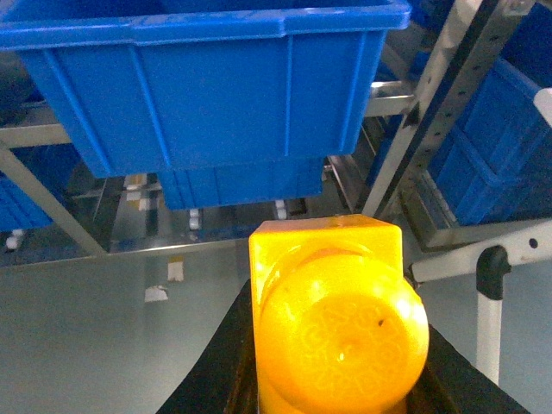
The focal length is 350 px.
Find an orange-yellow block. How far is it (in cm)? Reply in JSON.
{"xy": [337, 318], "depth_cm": 6.1}
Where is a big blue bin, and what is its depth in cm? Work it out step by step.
Location: (207, 85)
Edge pixels: (39, 88), (370, 88)
Size in the image = 370 - 39 = 331 px
Physical size ~ 31.1 cm
Distance from the camera = focal length * physical size / size in the image = 350 * 31.1 / 331 = 32.9 cm
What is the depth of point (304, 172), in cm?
87.3
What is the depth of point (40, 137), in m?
0.486
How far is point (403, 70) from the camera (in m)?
0.553
